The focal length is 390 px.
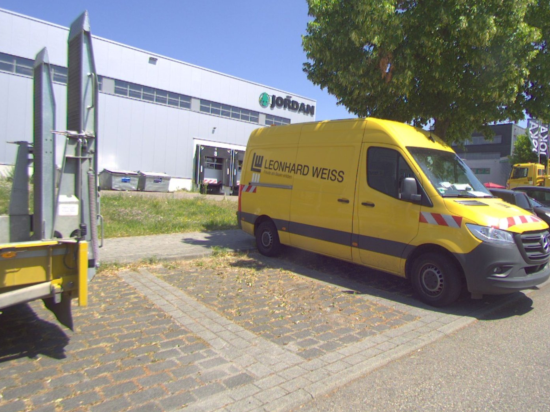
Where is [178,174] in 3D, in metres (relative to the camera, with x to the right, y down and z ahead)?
(-8.46, -2.63, 34.88)

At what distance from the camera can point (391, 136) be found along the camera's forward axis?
5.66m

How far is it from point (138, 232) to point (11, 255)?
6.21m

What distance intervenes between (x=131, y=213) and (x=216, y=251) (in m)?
4.32

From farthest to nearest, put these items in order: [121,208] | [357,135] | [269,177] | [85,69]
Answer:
1. [121,208]
2. [269,177]
3. [357,135]
4. [85,69]

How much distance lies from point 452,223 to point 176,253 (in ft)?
15.3

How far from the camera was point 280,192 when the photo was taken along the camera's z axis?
749cm

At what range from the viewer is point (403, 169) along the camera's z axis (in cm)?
559

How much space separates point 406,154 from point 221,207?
29.6ft

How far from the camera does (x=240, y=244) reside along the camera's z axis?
27.1 ft

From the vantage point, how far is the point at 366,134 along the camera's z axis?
6.01m

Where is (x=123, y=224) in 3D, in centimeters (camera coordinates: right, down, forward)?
(-368, 44, 976)

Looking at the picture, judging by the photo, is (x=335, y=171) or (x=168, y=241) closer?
(x=335, y=171)

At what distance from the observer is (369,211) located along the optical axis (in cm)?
584

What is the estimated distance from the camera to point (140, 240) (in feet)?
27.3

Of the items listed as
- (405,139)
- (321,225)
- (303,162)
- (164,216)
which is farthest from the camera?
(164,216)

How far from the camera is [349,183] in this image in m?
6.18

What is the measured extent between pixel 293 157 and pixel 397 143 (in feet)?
7.51

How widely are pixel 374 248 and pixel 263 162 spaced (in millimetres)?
3208

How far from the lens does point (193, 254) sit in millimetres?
7285

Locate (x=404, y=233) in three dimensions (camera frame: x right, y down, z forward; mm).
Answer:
(1821, 371, 5395)

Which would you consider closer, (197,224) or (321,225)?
(321,225)

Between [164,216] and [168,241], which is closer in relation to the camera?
[168,241]
